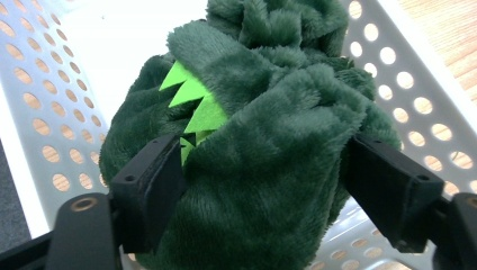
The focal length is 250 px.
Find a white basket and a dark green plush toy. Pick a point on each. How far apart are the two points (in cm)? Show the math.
White basket: pixel (53, 129), depth: about 11.8 cm
Dark green plush toy: pixel (263, 100), depth: about 8.9 cm
Offset across the image: about 10.0 cm
Depth offset = 11.8 - 8.9 = 2.9 cm
Straight-line distance = sqrt(offset across the image^2 + depth offset^2) = sqrt(10.0^2 + 2.9^2) = 10.4 cm
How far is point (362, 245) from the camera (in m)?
0.14
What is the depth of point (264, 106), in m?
0.09
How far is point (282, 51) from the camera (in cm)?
10.7
